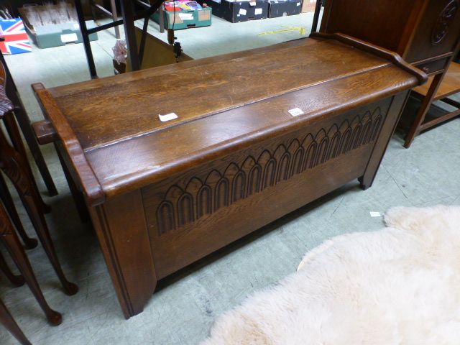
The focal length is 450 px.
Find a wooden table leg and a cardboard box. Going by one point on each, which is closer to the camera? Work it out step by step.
Wooden table leg: pixel (423, 110), depth ≈ 183.7 cm
Cardboard box: pixel (54, 31), depth ≈ 283.7 cm
Comparison: 183.7 < 283.7
Answer: wooden table leg
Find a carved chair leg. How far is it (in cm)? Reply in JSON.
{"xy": [47, 243], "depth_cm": 113.8}
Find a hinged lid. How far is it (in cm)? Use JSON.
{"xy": [211, 107], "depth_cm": 112.5}
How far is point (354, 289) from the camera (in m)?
1.273
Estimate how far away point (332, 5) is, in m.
1.608
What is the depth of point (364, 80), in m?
1.298
